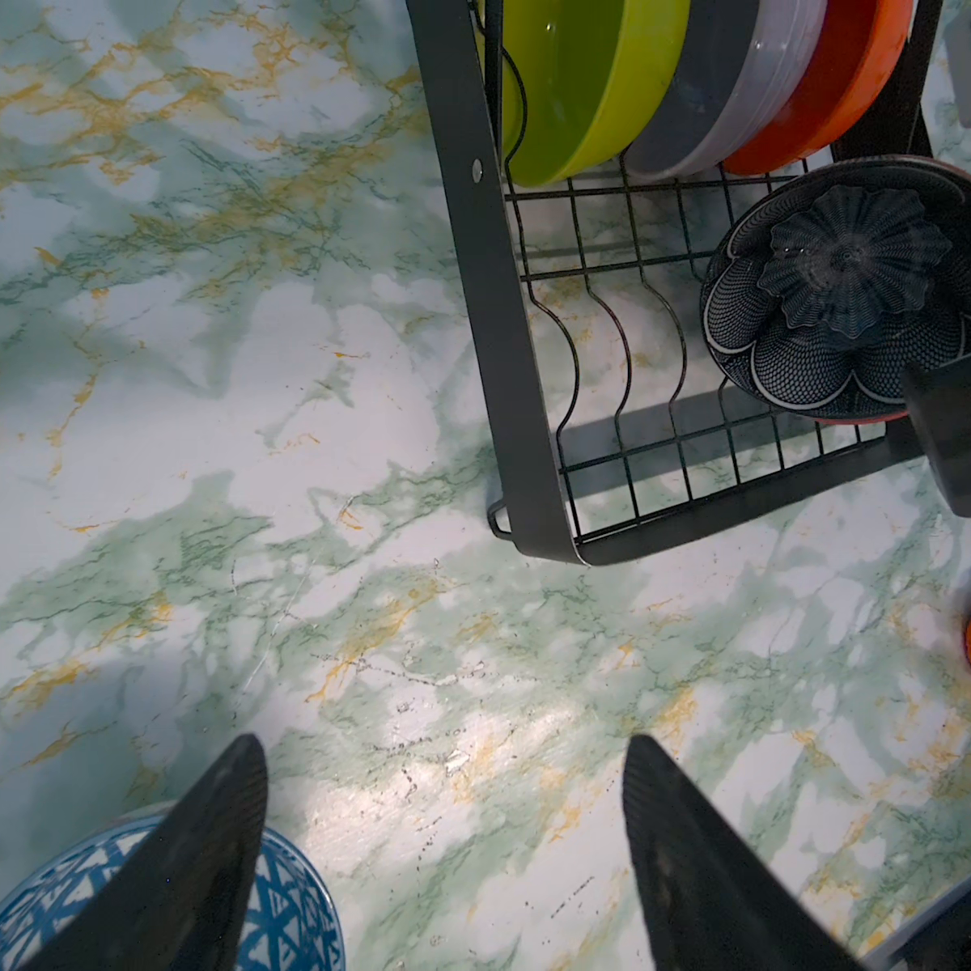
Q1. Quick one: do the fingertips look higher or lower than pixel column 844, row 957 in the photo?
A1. The fingertips are higher in the photo.

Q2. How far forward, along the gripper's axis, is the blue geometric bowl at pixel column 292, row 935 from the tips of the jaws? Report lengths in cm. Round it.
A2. Roughly 3 centimeters.

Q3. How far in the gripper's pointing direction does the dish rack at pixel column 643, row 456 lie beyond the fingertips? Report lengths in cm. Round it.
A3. Estimated 22 centimeters.

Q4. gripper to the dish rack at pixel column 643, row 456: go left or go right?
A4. That's right.

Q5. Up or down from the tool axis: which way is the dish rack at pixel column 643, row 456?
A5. In gripper coordinates, pointing straight at the dish rack at pixel column 643, row 456 requires the gripper to move down.

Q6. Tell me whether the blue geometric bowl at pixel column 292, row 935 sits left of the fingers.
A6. Yes

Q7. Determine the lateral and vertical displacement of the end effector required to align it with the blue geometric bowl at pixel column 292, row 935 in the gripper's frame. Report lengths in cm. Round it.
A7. It's 5 centimeters to the left and 13 centimeters down.

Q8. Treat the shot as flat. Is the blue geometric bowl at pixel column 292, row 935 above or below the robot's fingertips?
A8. The blue geometric bowl at pixel column 292, row 935 appears below the robot's fingertips in the shot.

